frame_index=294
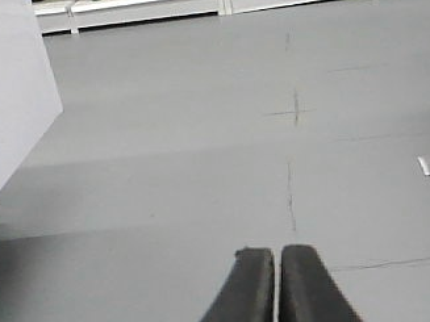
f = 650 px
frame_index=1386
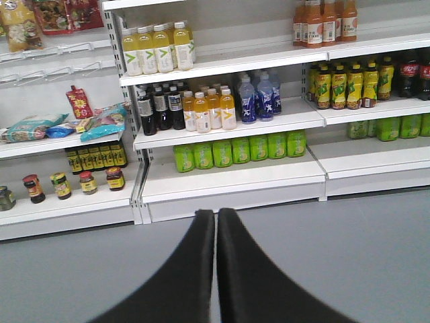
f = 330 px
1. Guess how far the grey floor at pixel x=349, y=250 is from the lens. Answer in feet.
4.5 ft.
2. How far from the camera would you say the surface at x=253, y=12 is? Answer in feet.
5.3 ft.
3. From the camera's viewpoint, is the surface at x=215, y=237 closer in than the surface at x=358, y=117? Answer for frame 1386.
Yes.
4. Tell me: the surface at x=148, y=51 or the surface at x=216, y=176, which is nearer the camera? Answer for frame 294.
The surface at x=216, y=176.
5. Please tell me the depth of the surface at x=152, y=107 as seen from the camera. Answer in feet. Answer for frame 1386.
5.2 ft.
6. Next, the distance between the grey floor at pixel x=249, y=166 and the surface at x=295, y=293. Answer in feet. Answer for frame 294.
6.8 ft.
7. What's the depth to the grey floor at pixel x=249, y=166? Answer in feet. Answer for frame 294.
7.1 ft.
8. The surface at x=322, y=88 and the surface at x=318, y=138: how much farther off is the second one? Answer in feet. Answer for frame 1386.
0.9 ft.
